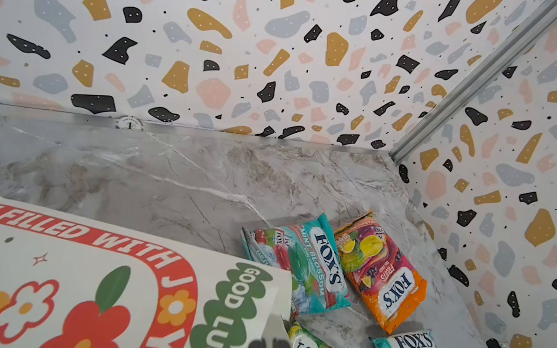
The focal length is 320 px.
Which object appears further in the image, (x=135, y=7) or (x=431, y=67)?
(x=431, y=67)

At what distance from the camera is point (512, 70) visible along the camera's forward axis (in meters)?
0.620

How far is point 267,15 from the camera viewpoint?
44.3 centimetres

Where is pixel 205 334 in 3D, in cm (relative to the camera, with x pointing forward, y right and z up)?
(11.5, -2.7, -5.5)

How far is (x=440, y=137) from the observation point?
73.4cm

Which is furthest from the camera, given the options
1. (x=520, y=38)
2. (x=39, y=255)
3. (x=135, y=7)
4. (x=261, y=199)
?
(x=520, y=38)

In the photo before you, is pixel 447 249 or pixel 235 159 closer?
pixel 235 159

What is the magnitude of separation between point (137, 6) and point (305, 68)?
0.858 ft

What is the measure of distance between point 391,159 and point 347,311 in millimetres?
400

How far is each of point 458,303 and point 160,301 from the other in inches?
25.03

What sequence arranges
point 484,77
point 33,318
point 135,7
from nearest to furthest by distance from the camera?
point 33,318 → point 135,7 → point 484,77

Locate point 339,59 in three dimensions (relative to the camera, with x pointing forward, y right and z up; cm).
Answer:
(53.8, 10.1, 17.7)

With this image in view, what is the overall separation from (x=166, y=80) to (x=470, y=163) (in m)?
0.619

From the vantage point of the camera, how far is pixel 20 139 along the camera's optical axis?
0.397 m

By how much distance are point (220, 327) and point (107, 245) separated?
78 millimetres

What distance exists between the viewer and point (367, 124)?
701mm

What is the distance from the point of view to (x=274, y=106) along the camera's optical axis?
58.5 cm

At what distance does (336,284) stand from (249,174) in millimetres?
215

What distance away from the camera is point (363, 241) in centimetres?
52.3

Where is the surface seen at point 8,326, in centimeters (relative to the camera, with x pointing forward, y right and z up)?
(12.5, -10.9, -5.8)

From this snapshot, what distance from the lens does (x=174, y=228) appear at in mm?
425

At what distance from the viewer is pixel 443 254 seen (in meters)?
0.719

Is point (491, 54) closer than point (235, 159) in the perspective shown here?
No
